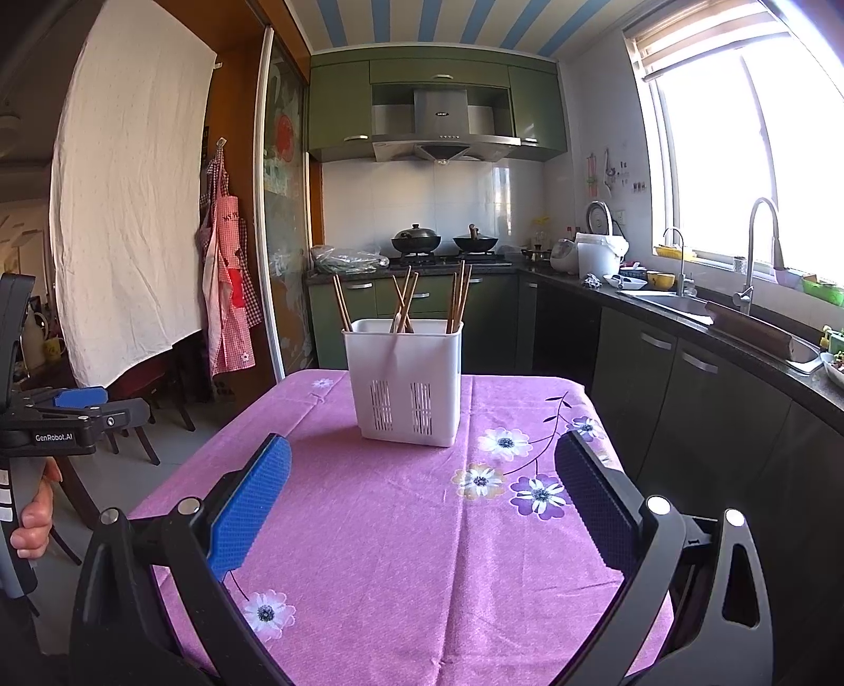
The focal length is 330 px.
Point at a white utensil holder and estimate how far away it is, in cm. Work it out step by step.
Position in the image: (405, 377)
Edges: (350, 381), (460, 383)
Size in pixels = sqrt((460 - 350)^2 + (383 - 381)^2) = 110 px
Real size ≈ 14.1 cm
Depth = focal length * real size / size in pixels = 330 * 14.1 / 110 = 42.3 cm
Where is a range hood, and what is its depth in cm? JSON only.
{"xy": [441, 136], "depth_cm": 171.4}
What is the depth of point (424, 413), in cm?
41.0
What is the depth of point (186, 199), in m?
1.031
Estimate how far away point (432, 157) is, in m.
1.974
